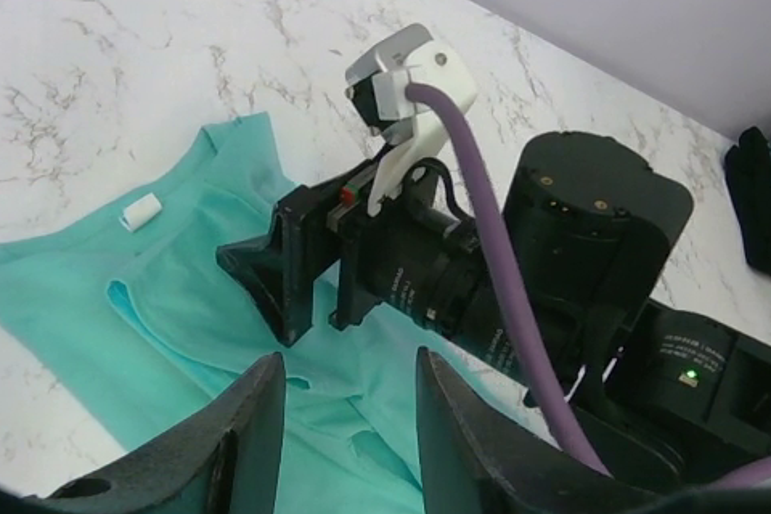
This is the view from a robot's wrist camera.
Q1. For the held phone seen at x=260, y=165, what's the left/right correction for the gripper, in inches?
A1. I can't tell, because I don't see any held phone.

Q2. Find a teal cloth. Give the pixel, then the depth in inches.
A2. x=73, y=285, 15.1 inches

